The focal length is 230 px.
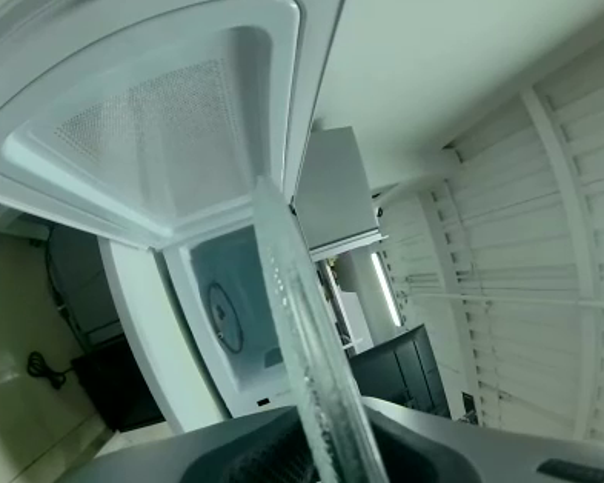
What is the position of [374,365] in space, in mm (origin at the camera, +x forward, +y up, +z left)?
(1103, -671, -393)

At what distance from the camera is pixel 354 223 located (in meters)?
1.058

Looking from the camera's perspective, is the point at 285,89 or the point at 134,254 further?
the point at 134,254

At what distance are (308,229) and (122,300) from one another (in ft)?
2.695

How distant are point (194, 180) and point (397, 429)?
10.39 inches

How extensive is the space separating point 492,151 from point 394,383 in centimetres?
214.7

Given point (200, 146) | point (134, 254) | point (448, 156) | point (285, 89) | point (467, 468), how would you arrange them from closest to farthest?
point (467, 468) < point (285, 89) < point (200, 146) < point (134, 254) < point (448, 156)

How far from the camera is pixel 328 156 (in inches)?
40.93

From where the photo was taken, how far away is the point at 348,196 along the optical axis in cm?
105.4

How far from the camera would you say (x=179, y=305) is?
382mm

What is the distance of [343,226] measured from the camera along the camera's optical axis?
3.436 feet

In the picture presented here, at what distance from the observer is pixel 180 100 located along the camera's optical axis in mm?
141

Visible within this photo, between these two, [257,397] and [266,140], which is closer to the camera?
[266,140]

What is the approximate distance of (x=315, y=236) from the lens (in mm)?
1021

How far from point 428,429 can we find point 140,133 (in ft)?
0.807

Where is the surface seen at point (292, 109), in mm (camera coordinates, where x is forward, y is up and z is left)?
(167, 98, 8)

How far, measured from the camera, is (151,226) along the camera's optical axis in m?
0.284

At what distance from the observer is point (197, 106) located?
5.86 inches

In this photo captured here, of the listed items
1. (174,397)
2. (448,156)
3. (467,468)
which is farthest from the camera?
(448,156)

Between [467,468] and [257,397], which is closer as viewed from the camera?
[467,468]

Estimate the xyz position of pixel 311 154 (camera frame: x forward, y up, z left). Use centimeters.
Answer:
(102.5, 38.5, -3.7)

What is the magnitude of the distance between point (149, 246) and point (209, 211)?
126 mm

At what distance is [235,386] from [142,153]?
38.4cm
